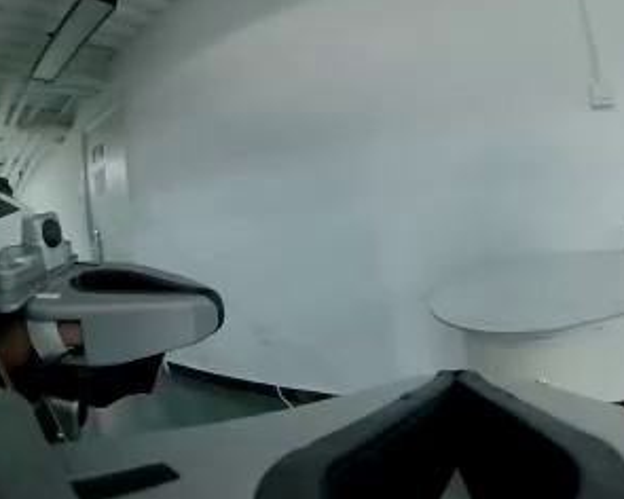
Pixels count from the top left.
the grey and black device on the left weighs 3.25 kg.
Operator: How far back from the lens is the point seen at (618, 290)?
Robot: 59cm.
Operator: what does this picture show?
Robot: a wide-angle view past dark gripper fingers into a pale-walled room, with a grey and black device on the left and a rounded pale surface on the right.
Operator: If I'm looking through this camera, how far away is the spot at pixel (189, 208)?
Robot: 266cm.
Operator: camera to the spot at pixel (519, 37) distance pls
Robot: 98cm.
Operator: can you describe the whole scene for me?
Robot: it's a dim indoor room with a big, mostly bare pale wall, a door off to the left and a long light fixture overhead. a grey and black device sticks in from the left with what looks like part of a hand at it, and a pale rounded surface is on the right. dark gripper fingers fill the bottom of the view.
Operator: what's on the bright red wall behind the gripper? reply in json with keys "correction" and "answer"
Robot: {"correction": "the wall is white or pale grey, not bright red", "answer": "it's mostly bare, with a small pale box and a cable at the upper right"}
Operator: Compute the norm of the vector from the spot at pixel (491, 307) to the point seen at (618, 290).
Robot: 37cm.
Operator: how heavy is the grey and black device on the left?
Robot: 3.25 kg
